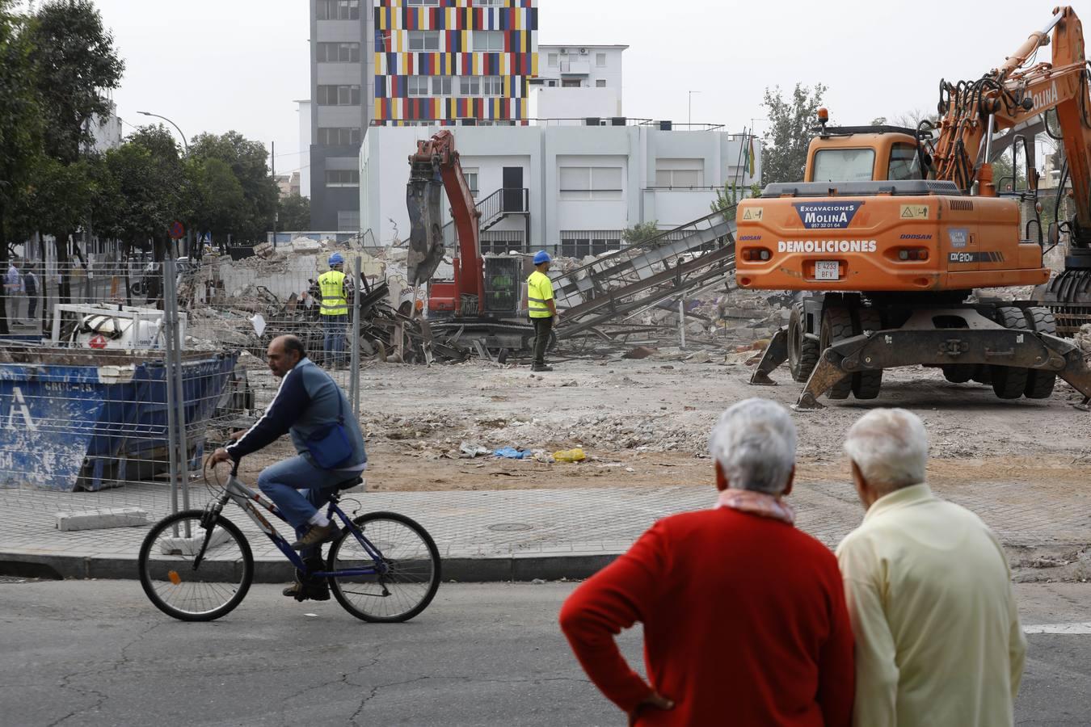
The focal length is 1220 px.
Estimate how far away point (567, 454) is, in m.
12.56
